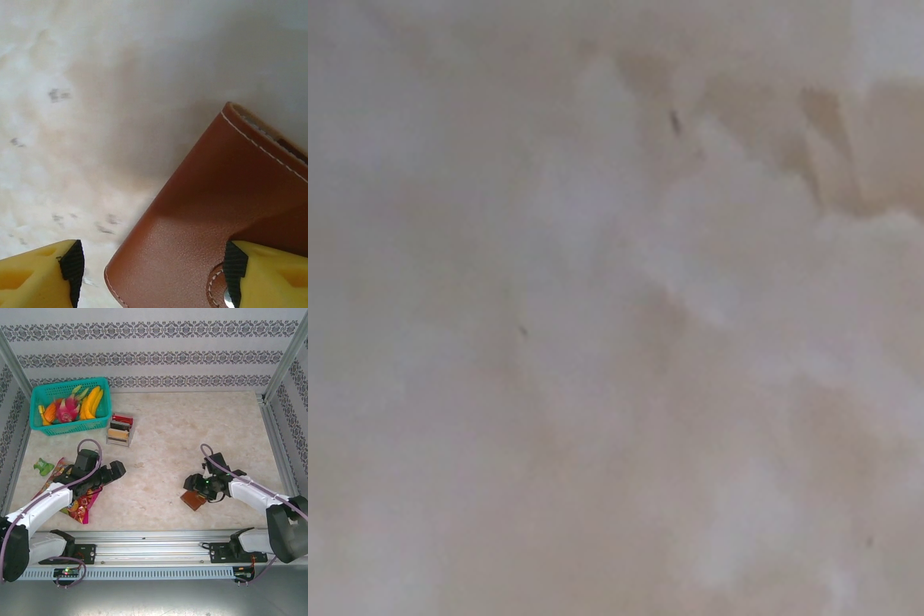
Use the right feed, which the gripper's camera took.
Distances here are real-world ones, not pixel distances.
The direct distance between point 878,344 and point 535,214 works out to 7.2 cm.
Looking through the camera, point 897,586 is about 22.3 cm away.
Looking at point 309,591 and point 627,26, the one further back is point 627,26.
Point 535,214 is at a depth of 18.3 cm.
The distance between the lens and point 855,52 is 21.8 cm.
